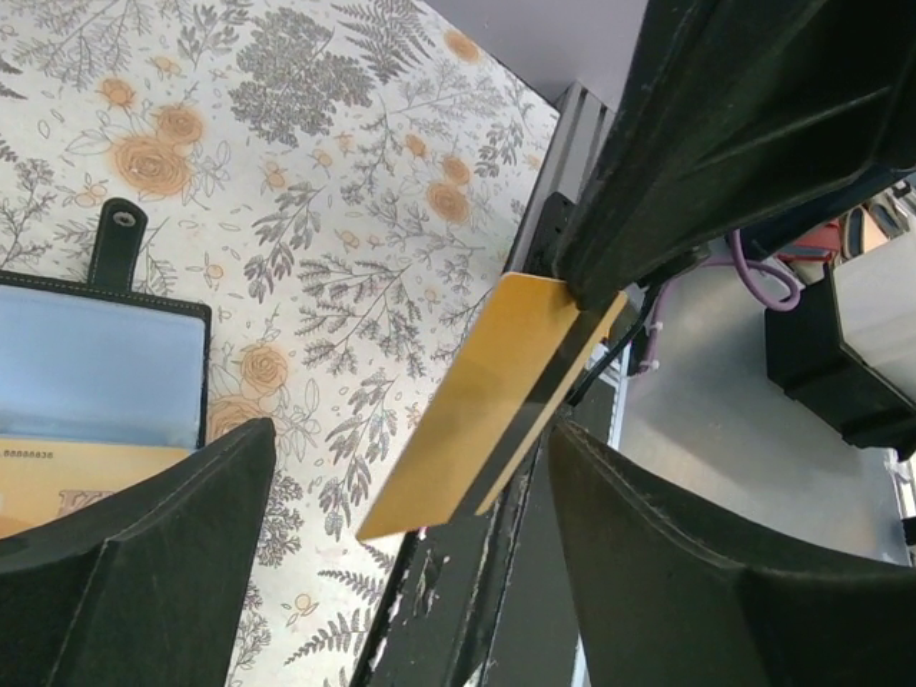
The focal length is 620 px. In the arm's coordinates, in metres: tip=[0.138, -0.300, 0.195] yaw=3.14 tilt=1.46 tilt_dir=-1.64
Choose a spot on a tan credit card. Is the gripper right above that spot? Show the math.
Tan credit card: at (521, 358)
Where the gripper would land: (412, 427)
Offset right in the image ≈ 0.021 m
Offset up in the image ≈ 0.017 m
Image right, in the arm's axes = (cos(yaw), sin(yaw)) = (cos(3.14), sin(3.14)) = (-1.000, 0.002)
Image up, in the arm's axes = (-sin(yaw), cos(yaw)) = (-0.002, -1.000)
Move = offset right × image right + offset up × image up = 0.021 × (-1.000, 0.002) + 0.017 × (-0.002, -1.000) = (-0.021, -0.017) m
Goal = tip + move = (0.138, -0.300) + (-0.021, -0.017) = (0.117, -0.317) m
Length of the move = √((-0.021)² + (-0.017)²) = 0.027 m
Lined up (within 0.02 m)? 0.027 ≥ 0.02, so no
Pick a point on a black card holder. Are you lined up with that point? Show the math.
Black card holder: at (86, 357)
Where the gripper would land: (412, 427)
Offset right in the image ≈ -0.083 m
Offset up in the image ≈ 0.088 m
Image right, in the arm's axes = (cos(yaw), sin(yaw)) = (cos(3.14), sin(3.14)) = (-1.000, 0.002)
Image up, in the arm's axes = (-sin(yaw), cos(yaw)) = (-0.002, -1.000)
Move = offset right × image right + offset up × image up = -0.083 × (-1.000, 0.002) + 0.088 × (-0.002, -1.000) = (0.083, -0.088) m
Goal = tip + move = (0.138, -0.300) + (0.083, -0.088) = (0.221, -0.388) m
Length of the move = √(0.083² + (-0.088)²) = 0.121 m
Lined up (within 0.02 m)? 0.121 ≥ 0.02, so no
